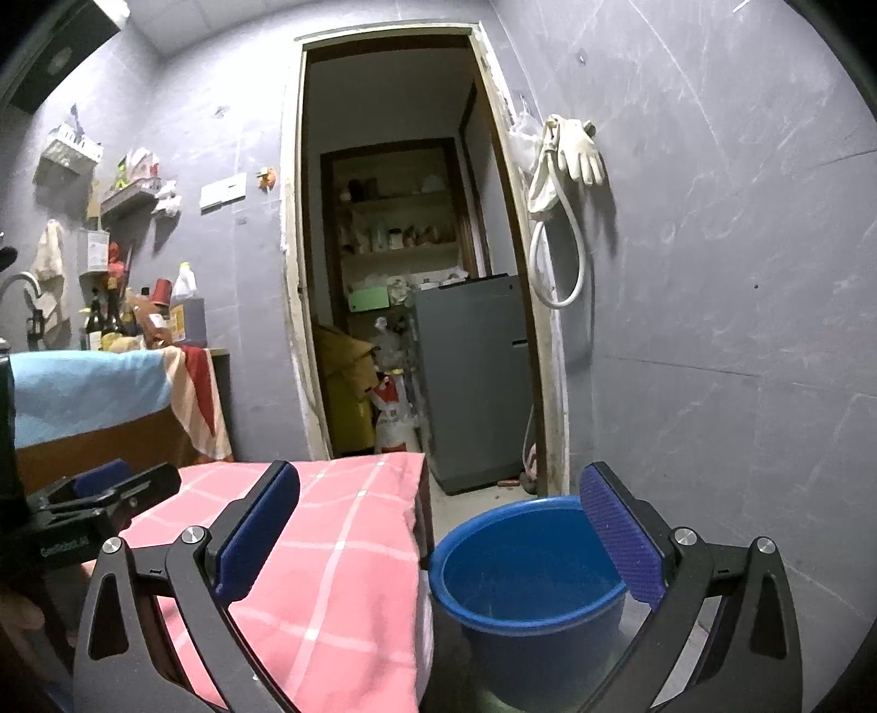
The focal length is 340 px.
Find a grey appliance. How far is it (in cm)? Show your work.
Position in the image: (470, 369)
Endpoints: (459, 283), (485, 484)
Span in pixels = √((485 − 459)² + (484 − 283)²) = 203 px
Physical span ≈ 83.4 cm
Depth = focal length × physical span / span in pixels = 340 × 83.4 / 203 = 139.7 cm
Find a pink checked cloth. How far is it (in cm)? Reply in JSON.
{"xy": [327, 615], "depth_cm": 20.7}
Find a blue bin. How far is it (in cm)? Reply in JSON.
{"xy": [534, 590], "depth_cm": 45.4}
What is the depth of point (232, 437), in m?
0.867
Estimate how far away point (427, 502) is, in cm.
60.0
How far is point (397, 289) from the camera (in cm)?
207.6
